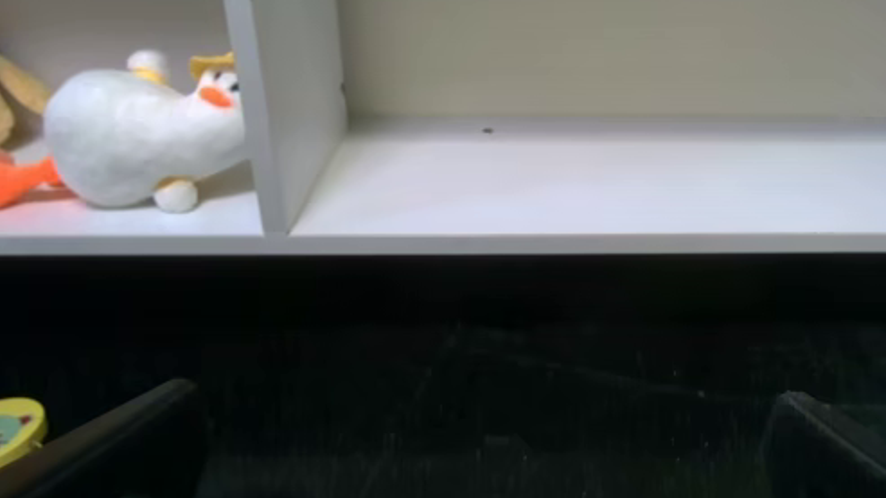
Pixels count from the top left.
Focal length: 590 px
Operator: Does reaching the white duck plush mean moving the hand left or right?
Robot: The answer is left.
Operator: Approach-axis distance from fingertips to the white duck plush, please.
Robot: 21.9 centimetres ahead.
